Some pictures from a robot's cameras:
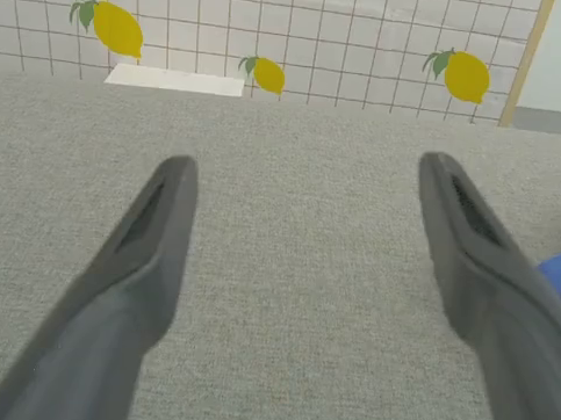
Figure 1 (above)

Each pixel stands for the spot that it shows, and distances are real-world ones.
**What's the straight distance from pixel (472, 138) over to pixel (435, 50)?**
The vector from pixel (472, 138) to pixel (435, 50) has a length of 0.521 metres.

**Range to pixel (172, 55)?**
The distance between the lens and pixel (172, 55) is 0.922 metres.

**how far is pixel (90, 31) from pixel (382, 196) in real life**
Pixel (382, 196) and pixel (90, 31) are 0.729 metres apart.

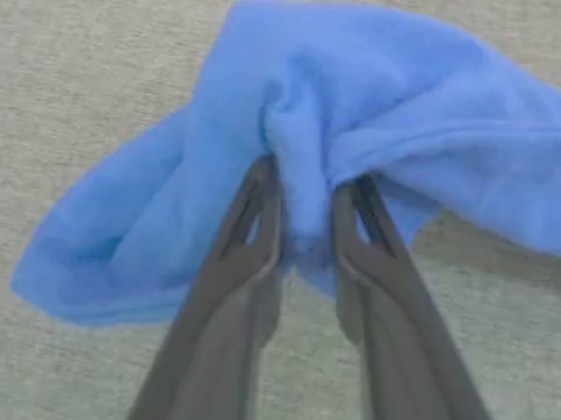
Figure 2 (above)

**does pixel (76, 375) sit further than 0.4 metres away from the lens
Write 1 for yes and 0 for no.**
0

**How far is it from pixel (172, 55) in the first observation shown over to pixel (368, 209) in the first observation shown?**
distance from pixel (172, 55) in the first observation shown to pixel (368, 209) in the first observation shown is roughly 0.685 metres

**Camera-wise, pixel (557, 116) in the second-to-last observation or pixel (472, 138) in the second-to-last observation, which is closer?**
Measured from the camera, the closer of pixel (557, 116) in the second-to-last observation and pixel (472, 138) in the second-to-last observation is pixel (472, 138) in the second-to-last observation.

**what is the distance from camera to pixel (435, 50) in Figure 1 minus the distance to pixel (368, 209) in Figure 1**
Behind pixel (368, 209) in Figure 1, at a greater camera distance, sits pixel (435, 50) in Figure 1, by 0.569 metres.

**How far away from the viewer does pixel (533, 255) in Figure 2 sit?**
The estimated depth of pixel (533, 255) in Figure 2 from the camera is 0.170 metres.

